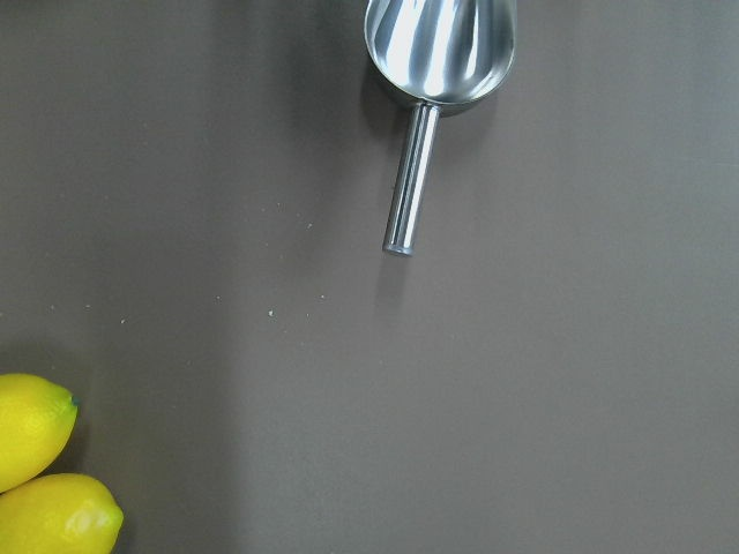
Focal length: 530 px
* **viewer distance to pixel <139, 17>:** 14 in
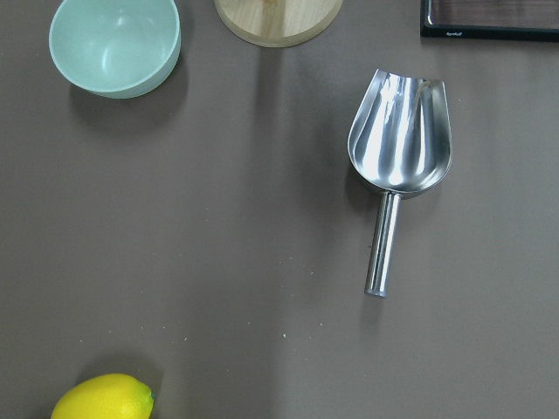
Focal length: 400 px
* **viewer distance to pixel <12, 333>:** 16 in
